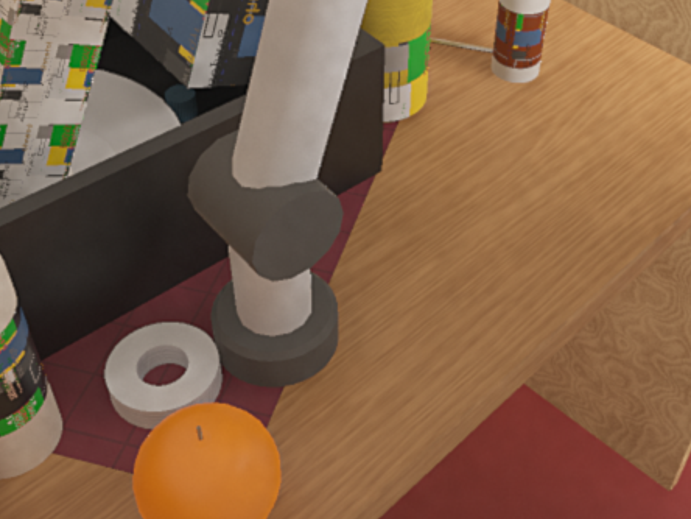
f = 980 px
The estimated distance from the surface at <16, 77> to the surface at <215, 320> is 189 mm.
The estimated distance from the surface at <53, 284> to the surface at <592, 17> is 577 mm.
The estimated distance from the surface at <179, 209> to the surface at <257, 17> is 173 mm.
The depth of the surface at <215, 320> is 635 mm.
